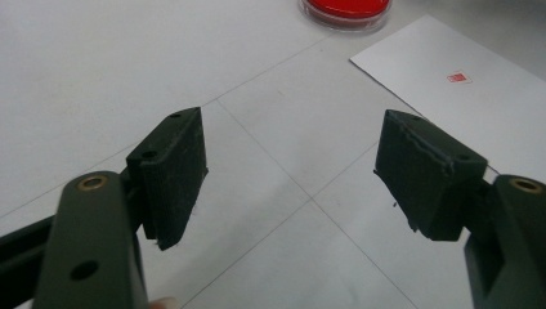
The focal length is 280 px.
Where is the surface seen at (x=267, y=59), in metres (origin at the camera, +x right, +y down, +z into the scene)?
(-0.003, -0.070, 0.208)

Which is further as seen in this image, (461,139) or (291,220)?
(461,139)

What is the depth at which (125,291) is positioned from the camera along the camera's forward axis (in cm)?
4.3

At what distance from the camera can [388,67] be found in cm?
21.0

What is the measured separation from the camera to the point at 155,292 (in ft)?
0.40

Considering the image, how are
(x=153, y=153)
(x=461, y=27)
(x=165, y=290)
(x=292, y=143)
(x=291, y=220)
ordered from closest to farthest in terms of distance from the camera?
1. (x=153, y=153)
2. (x=165, y=290)
3. (x=291, y=220)
4. (x=292, y=143)
5. (x=461, y=27)

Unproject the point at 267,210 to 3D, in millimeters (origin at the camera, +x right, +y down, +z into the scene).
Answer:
(-2, 30, 147)

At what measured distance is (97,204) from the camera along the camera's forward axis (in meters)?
0.06

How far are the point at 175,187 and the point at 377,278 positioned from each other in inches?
4.20

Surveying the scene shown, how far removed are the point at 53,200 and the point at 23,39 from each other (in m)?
0.14

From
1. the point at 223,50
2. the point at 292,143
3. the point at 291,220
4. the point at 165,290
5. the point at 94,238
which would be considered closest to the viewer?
the point at 94,238

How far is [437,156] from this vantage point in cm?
6.9

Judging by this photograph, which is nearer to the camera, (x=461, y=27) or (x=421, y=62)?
(x=421, y=62)

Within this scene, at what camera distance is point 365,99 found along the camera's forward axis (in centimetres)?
19.2

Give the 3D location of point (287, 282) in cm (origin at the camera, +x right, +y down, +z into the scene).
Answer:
(0.7, 6.0, 12.9)

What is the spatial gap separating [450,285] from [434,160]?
0.10 metres

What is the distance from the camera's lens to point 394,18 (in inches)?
9.61

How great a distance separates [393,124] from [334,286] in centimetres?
8.2

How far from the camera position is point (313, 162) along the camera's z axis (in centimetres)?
16.3

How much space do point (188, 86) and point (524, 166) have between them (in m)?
0.22

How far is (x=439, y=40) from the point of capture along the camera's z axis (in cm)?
23.1

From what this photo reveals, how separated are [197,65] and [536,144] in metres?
0.23
